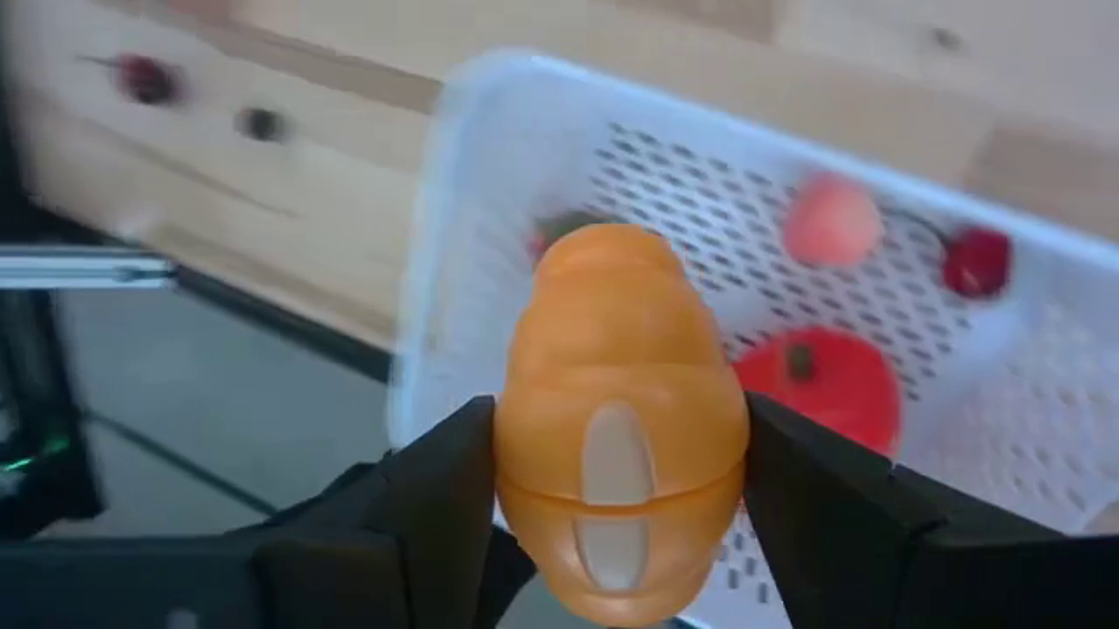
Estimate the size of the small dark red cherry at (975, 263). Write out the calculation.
Actual size ≈ 2.3 cm
Endpoints: (973, 297), (979, 227)
Size in pixels = sqrt((979 - 973)^2 + (297 - 227)^2) = 70 px
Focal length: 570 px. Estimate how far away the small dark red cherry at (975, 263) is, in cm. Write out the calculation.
Distance = focal length * actual size / size in pixels = 570 * 2.3 / 70 = 18.7 cm
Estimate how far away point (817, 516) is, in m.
0.076
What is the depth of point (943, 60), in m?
0.178
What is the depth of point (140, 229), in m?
0.349
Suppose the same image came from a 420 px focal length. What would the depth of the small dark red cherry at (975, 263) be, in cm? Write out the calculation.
Distance = focal length * actual size / size in pixels = 420 * 2.3 / 70 = 13.8 cm
